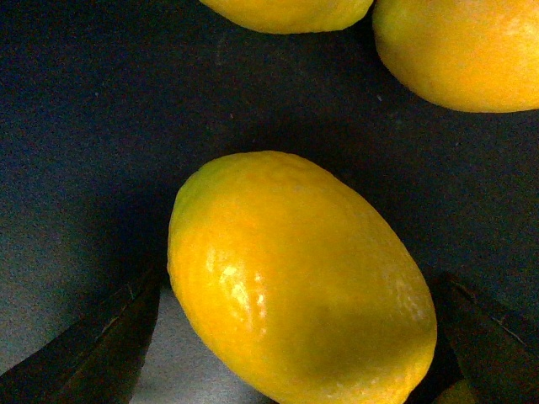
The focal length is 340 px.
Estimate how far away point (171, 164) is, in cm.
10.7
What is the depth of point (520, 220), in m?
0.147
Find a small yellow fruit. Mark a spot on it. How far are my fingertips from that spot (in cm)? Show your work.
Where the fingertips would meet: pixel (295, 281), depth ≈ 10.0 cm
Small yellow fruit: pixel (296, 284), depth ≈ 6.8 cm
Forward = object depth − fingertip depth = 6.8 − 10.0 = -3.2 cm
Right of the fingertips ≈ -0.2 cm
Down from the fingertips ≈ -0.7 cm
Total distance = √(forward² + right² + down²) = √((-3.2)² + (-0.2)² + (-0.7)²) = 3.3 cm
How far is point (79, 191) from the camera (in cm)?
10.0
